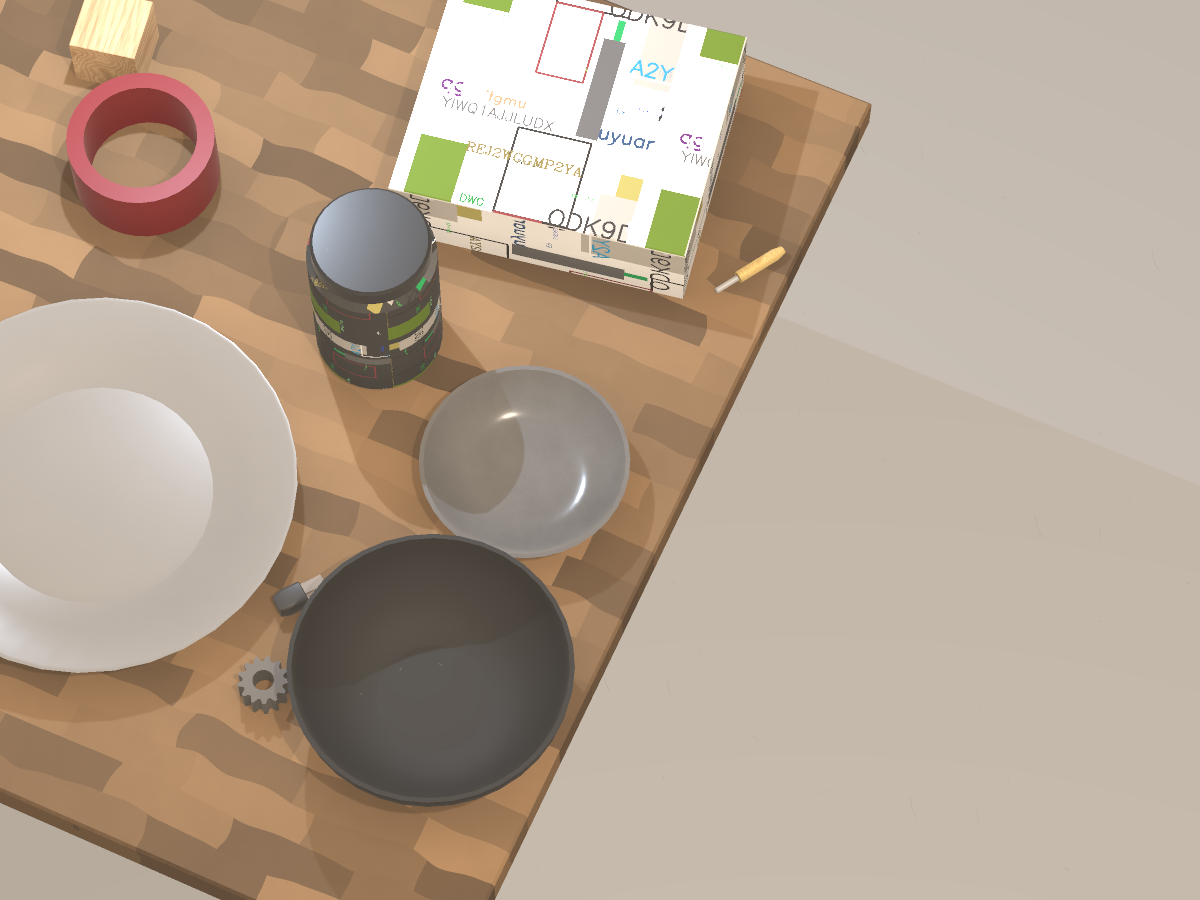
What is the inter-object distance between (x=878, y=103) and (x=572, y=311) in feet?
3.50

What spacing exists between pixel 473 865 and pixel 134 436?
1.220 ft

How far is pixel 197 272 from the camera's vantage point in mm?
2725

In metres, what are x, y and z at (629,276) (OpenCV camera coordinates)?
(0.020, -0.116, 2.708)

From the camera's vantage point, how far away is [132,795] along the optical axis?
8.435 ft

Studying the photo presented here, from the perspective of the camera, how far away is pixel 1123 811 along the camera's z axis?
3.44 meters

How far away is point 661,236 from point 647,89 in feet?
0.36

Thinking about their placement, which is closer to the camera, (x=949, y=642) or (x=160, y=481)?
(x=160, y=481)

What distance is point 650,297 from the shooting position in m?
2.72

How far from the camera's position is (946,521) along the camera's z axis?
3547 mm

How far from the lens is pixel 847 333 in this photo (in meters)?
3.62

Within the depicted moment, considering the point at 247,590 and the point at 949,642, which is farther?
the point at 949,642

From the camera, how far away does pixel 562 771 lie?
135.80 inches

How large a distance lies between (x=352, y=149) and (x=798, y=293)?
3.093 ft

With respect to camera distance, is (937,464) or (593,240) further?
(937,464)

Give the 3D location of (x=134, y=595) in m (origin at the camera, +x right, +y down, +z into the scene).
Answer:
(-0.301, 0.094, 2.623)

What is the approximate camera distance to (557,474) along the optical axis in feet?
8.73
